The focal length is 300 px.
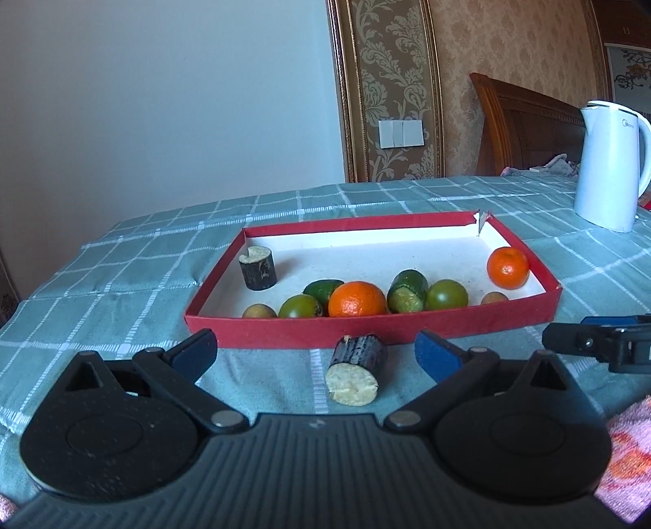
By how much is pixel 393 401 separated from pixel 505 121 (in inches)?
49.08

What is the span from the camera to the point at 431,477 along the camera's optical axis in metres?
0.041

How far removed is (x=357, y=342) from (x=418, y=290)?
0.081m

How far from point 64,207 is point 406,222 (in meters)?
0.958

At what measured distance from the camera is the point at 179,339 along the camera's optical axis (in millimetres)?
238

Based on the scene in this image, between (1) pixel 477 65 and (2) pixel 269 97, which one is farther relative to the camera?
(1) pixel 477 65

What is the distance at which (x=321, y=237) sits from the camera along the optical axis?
378 millimetres

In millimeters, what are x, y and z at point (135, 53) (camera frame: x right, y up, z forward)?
(-524, 591, 608)

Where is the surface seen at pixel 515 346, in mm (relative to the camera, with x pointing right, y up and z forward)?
(155, -69, 193)

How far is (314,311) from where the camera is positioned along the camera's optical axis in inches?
8.64

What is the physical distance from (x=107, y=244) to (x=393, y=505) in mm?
639

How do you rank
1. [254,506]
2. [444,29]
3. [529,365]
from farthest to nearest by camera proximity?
[444,29] → [529,365] → [254,506]

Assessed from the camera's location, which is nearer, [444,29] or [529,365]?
[529,365]

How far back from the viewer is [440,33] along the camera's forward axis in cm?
85.0

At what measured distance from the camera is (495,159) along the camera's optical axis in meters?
0.998

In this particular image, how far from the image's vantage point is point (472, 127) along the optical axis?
1.051 m

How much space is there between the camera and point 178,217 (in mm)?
605

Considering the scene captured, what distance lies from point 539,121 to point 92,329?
173.9cm

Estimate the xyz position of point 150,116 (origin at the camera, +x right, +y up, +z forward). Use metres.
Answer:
(-0.474, 0.403, 0.702)

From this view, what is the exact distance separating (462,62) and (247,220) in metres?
1.087

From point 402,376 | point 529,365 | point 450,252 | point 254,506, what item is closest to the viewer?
point 254,506

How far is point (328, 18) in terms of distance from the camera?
673 mm

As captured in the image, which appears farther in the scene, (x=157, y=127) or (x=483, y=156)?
(x=483, y=156)
